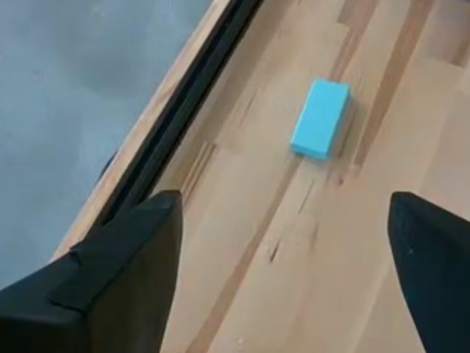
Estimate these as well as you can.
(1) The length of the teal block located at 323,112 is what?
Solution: 0.063 m
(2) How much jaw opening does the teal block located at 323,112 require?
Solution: 0.030 m
